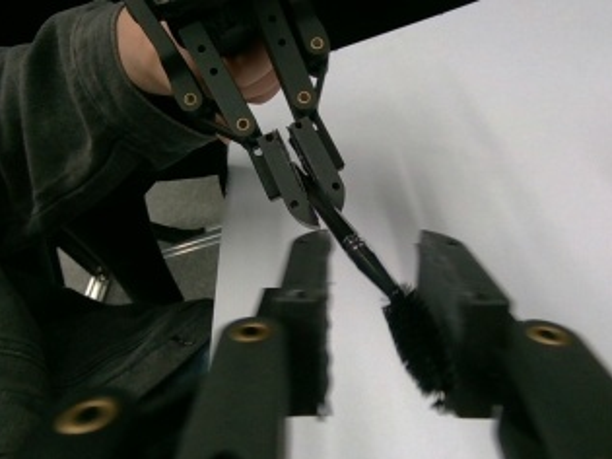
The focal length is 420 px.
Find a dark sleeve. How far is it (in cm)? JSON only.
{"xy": [47, 127], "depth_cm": 30.1}
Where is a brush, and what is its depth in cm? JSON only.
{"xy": [412, 329], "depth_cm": 10.1}
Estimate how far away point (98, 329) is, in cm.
38.7
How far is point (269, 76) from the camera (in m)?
0.218
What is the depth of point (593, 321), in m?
0.202
